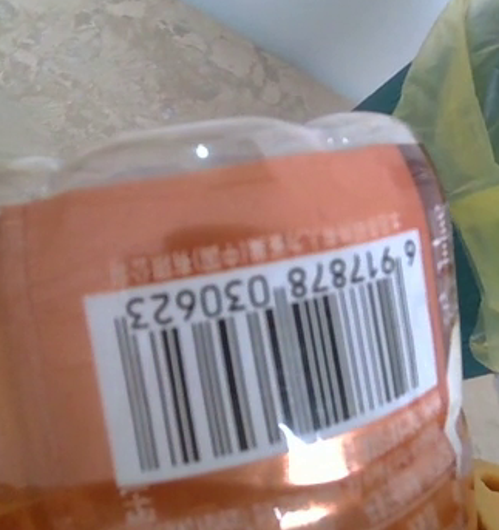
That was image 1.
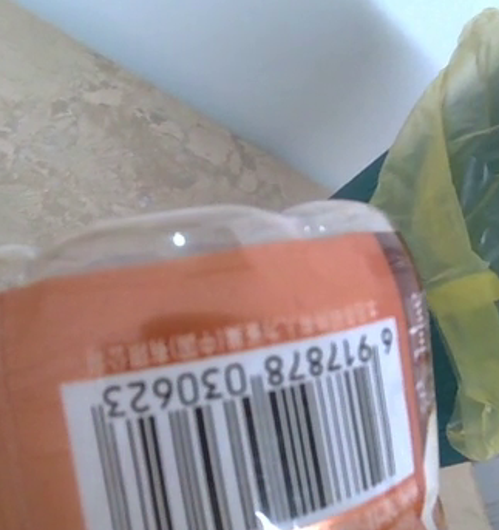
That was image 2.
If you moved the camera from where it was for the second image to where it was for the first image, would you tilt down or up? down
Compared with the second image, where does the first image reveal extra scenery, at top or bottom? bottom
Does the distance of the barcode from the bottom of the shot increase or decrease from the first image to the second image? decrease
